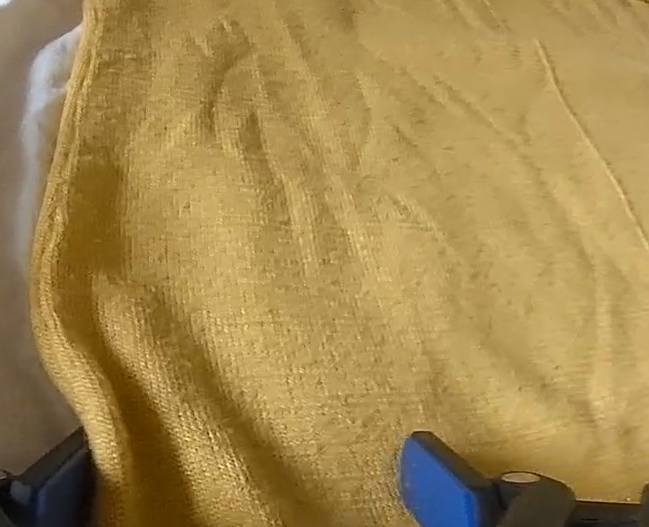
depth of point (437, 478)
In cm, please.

12.0 cm.

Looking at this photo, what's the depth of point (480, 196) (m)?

0.222 m.

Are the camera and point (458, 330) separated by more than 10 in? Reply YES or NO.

NO.

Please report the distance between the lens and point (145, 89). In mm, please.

202 mm.

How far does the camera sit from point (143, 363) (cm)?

14.0 cm.

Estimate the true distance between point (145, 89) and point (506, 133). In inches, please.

5.3 in.

